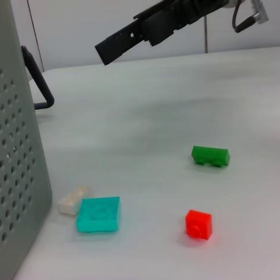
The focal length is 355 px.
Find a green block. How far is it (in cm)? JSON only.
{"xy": [211, 155], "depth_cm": 33.1}
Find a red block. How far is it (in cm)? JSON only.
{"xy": [198, 224], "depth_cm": 24.8}
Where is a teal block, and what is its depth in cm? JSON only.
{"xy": [99, 214], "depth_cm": 27.9}
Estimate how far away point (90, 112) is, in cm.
53.7
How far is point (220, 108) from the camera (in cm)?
46.4
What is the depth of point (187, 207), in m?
0.288
